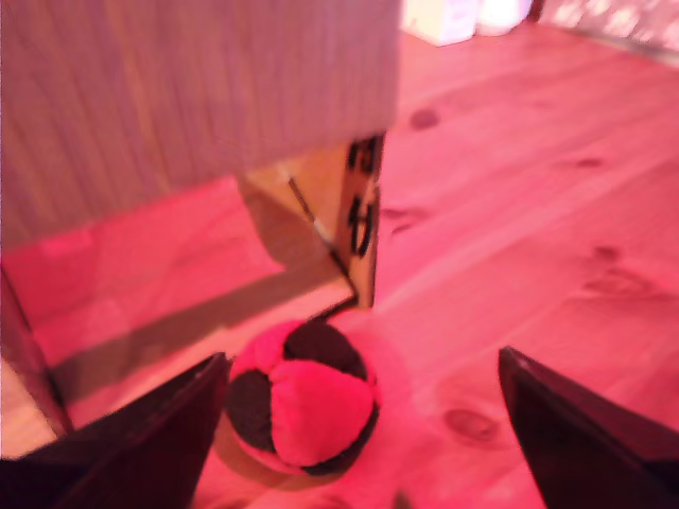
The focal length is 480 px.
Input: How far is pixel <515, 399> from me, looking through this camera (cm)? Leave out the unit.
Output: 11.7
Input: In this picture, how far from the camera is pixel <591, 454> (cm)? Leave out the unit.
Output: 8.6
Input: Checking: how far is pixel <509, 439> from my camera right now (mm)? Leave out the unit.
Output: 197
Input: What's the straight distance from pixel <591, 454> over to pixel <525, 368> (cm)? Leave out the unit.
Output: 2.8
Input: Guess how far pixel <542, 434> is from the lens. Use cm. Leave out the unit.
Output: 10.3
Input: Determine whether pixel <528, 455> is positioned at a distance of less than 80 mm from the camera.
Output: no
